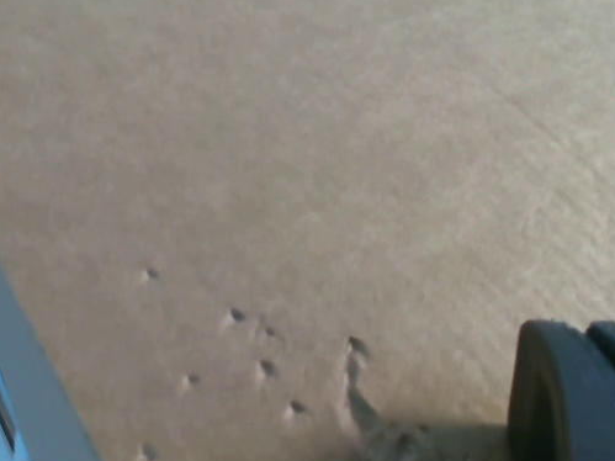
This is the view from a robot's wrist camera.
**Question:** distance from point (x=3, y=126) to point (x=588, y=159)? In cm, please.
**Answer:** Close to 11.7 cm.

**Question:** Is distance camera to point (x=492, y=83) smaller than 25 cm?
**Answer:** Yes

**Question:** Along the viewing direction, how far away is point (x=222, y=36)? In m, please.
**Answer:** Around 0.167 m.

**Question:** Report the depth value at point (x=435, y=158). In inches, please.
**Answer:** The depth is 5.9 in.

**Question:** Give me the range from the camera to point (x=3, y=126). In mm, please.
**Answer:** Roughly 142 mm.

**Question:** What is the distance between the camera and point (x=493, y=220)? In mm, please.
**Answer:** About 143 mm.

